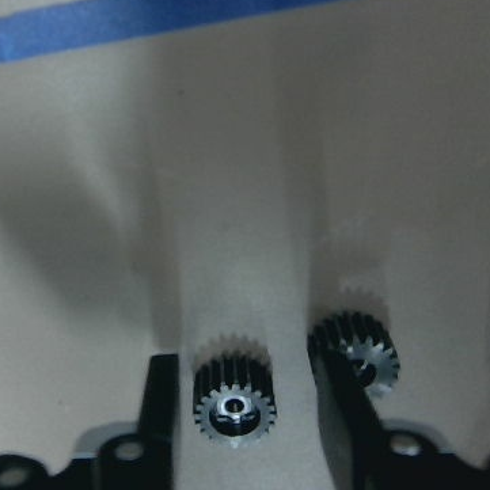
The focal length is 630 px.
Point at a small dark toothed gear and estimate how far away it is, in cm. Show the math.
Position in the image: (232, 391)
Opposite edges: (226, 353), (240, 446)
Span in the image = sqrt((240 - 226)^2 + (446 - 353)^2) = 94 px
True span: about 2.3 cm
Distance = focal length * true span / span in the image = 630 * 2.3 / 94 = 15.4 cm
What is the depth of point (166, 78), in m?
0.138
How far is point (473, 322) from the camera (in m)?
0.163
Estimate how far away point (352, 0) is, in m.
0.132
